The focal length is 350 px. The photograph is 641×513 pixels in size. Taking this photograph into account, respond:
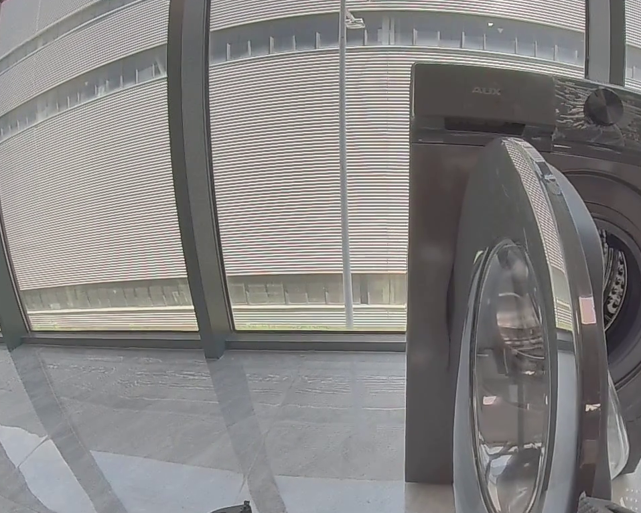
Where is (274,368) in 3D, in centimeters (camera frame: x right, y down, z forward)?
(-18.3, 40.9, 127.4)

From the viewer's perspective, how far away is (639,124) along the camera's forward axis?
0.392 meters

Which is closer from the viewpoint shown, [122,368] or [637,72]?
[637,72]

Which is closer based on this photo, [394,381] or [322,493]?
[322,493]

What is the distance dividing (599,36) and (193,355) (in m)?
1.962

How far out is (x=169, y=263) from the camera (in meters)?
1.513

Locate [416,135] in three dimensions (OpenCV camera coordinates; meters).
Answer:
(0.133, -0.182, 0.502)

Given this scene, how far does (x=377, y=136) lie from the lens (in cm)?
123.1

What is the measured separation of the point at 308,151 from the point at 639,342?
1176mm

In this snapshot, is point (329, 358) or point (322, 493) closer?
point (322, 493)

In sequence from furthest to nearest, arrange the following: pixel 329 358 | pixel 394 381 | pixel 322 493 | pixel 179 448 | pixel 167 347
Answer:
pixel 167 347, pixel 329 358, pixel 394 381, pixel 179 448, pixel 322 493

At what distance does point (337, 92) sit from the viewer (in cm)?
123.1

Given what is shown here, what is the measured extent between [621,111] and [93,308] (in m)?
2.113

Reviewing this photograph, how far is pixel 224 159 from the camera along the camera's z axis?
1381 mm

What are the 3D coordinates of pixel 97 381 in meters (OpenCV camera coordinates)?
(-0.933, 0.453, 1.292)

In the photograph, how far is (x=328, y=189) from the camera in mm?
1315

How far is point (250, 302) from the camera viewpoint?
4.921 ft

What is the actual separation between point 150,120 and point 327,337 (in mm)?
1119

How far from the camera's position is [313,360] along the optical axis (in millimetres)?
1306

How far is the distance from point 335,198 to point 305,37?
59.8 centimetres

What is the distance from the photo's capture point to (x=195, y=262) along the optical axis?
4.357ft

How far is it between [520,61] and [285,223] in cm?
104.1

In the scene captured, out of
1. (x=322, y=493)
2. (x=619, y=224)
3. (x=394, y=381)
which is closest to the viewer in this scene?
(x=619, y=224)
